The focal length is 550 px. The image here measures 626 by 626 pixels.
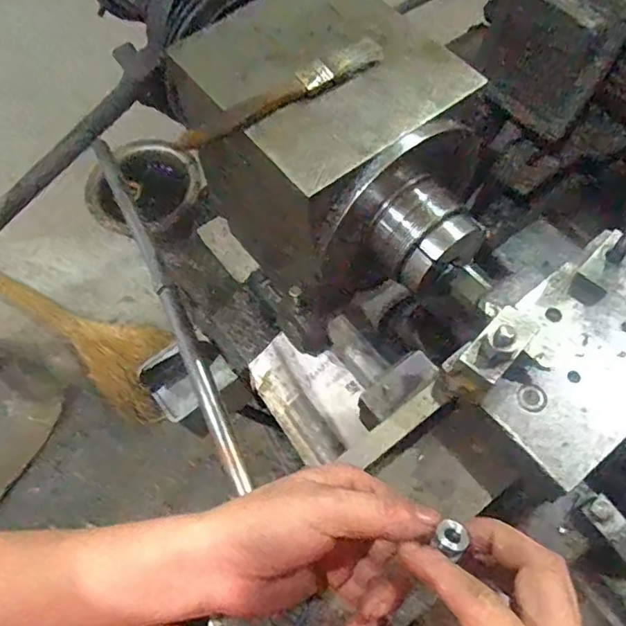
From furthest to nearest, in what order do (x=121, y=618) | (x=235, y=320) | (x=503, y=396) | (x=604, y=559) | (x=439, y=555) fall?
1. (x=235, y=320)
2. (x=604, y=559)
3. (x=503, y=396)
4. (x=121, y=618)
5. (x=439, y=555)

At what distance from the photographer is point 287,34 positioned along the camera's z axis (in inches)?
16.06

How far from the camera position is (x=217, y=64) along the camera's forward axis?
397 mm

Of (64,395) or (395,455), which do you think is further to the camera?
(64,395)

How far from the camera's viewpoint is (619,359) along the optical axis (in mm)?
388

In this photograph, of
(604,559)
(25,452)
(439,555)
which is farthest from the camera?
(25,452)

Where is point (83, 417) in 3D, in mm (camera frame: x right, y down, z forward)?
(-565, 256, 1358)

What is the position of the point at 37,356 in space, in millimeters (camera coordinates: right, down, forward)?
(-727, 114, 1457)

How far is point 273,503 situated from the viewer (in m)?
0.260

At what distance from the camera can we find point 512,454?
396 millimetres

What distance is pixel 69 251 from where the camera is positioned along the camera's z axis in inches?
59.76

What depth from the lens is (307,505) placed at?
0.259 metres

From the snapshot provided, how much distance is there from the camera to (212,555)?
268 mm

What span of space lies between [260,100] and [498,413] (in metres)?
0.268

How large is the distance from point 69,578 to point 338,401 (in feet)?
1.040

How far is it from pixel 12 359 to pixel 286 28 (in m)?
1.303

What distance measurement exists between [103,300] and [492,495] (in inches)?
59.92

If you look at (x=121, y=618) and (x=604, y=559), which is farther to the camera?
(x=604, y=559)

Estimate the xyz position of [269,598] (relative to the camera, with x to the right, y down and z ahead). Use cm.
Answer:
(-2.2, 14.3, 27.5)

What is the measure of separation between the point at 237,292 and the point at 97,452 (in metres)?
0.926

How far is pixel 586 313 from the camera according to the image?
1.319 feet

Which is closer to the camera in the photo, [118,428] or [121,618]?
[121,618]

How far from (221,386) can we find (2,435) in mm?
927
